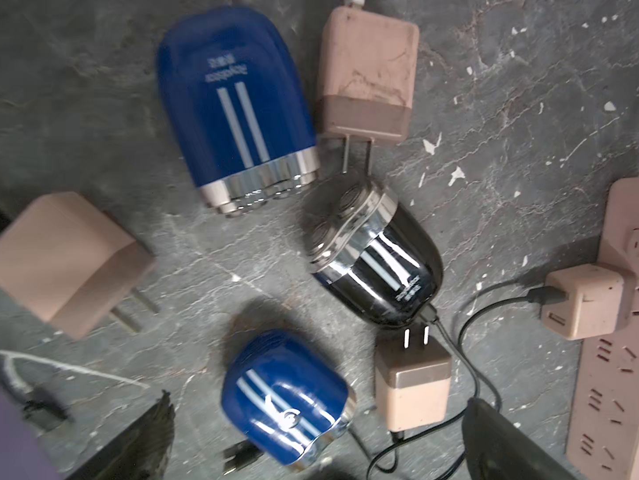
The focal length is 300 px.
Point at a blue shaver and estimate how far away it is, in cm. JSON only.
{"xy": [233, 98], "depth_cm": 10.9}
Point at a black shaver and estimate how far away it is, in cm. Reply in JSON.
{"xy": [374, 255], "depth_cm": 13.7}
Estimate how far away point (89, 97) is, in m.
0.126
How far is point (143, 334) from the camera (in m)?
0.157
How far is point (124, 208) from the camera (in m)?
0.140
